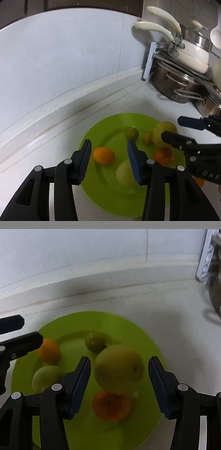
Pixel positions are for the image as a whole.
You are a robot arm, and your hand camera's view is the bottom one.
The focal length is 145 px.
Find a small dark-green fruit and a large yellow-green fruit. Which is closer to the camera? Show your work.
Small dark-green fruit: at (95, 341), depth ≈ 19.2 cm
Large yellow-green fruit: at (119, 369), depth ≈ 9.5 cm
Comparison: 9.5 < 19.2
Closer to the camera: large yellow-green fruit
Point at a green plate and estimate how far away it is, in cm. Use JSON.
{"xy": [141, 341], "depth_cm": 19.6}
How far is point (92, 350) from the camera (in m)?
0.198
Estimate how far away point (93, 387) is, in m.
0.172
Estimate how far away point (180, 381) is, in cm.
17.3
